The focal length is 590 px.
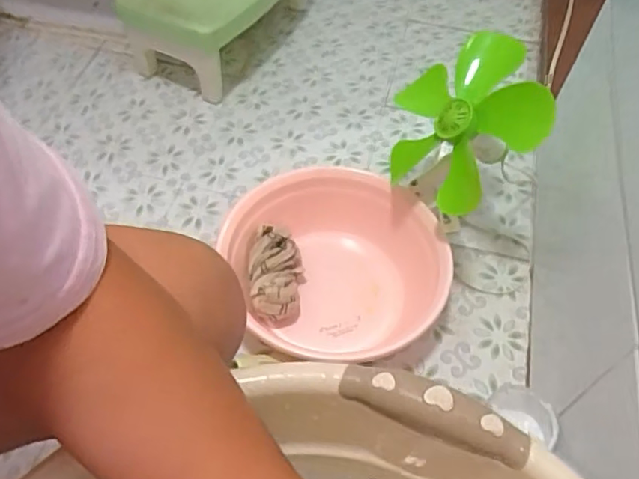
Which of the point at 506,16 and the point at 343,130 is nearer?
the point at 343,130

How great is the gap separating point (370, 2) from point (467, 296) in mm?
800

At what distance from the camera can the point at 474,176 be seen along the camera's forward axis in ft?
2.462

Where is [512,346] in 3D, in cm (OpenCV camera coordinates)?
(28.0, 15.6, 85.9)

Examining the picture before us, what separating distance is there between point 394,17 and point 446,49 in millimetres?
169

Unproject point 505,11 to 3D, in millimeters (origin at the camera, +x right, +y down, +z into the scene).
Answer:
(418, -514, 1333)

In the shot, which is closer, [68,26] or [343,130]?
[343,130]

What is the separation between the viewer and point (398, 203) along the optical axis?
2.962 ft

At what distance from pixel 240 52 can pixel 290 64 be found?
16.5cm

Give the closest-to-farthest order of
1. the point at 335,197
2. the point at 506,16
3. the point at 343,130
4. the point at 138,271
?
the point at 138,271 → the point at 335,197 → the point at 343,130 → the point at 506,16

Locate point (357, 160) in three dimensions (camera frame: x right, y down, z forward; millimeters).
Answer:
(71, -146, 1096)

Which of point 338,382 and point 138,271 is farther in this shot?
point 338,382

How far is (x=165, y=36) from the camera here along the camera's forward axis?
1136mm

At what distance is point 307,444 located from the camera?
40.7 centimetres

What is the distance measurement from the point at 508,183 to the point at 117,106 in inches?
30.19

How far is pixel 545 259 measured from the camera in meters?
0.948

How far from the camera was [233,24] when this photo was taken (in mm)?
1050

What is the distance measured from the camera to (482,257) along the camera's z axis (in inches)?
37.52

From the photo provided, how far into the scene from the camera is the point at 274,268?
85.5cm

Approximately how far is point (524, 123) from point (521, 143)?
26 mm

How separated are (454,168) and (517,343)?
28.7 cm

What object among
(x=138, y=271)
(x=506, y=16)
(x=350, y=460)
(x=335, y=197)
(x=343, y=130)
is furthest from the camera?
(x=506, y=16)

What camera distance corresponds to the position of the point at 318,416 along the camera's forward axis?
387 mm
